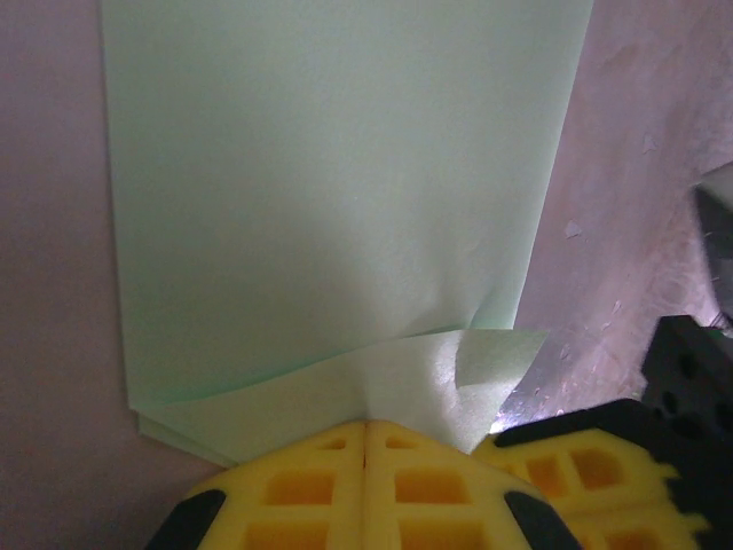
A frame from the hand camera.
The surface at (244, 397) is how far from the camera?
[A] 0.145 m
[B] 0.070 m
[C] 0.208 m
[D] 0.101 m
[B] 0.070 m
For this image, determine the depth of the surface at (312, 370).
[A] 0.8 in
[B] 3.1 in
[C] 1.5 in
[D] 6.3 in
[B] 3.1 in
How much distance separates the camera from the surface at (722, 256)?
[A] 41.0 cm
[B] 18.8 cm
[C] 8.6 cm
[C] 8.6 cm
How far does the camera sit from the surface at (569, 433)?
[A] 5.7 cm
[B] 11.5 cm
[B] 11.5 cm
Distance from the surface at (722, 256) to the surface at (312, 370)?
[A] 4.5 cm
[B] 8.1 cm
[B] 8.1 cm
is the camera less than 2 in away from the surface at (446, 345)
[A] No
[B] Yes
[A] No
